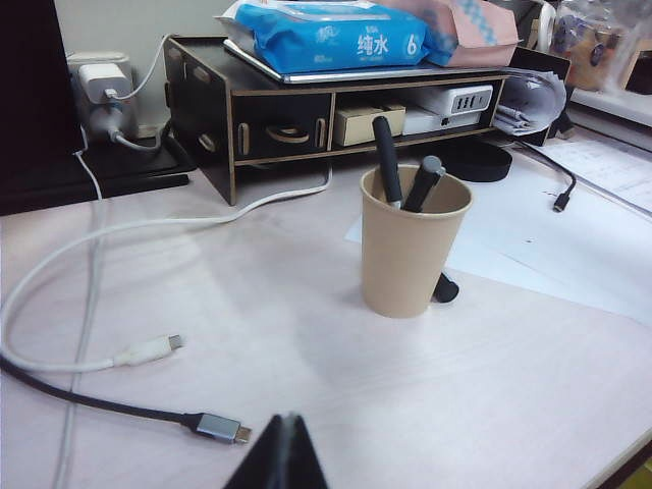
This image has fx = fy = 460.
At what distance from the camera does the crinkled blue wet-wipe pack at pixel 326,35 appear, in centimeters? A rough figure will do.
Around 42 centimetres.
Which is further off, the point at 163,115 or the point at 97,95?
The point at 163,115.
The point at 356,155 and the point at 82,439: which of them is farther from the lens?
The point at 356,155.
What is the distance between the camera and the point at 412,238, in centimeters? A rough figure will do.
Around 29 centimetres.
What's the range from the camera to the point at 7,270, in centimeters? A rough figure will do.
Around 34 centimetres.
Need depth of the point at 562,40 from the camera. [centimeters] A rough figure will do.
Around 75 centimetres.
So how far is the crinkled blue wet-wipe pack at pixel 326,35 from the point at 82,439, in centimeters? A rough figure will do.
Around 36 centimetres.
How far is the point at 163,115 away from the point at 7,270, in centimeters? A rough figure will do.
Around 30 centimetres.
